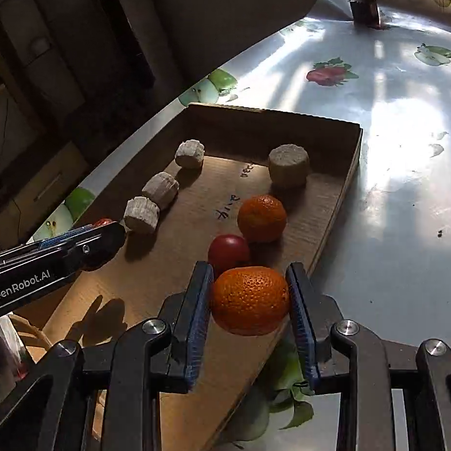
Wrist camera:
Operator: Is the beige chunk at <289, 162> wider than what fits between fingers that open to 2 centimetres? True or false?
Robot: true
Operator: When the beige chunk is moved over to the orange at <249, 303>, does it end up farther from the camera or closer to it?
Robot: closer
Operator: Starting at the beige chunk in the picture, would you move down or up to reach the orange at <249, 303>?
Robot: down
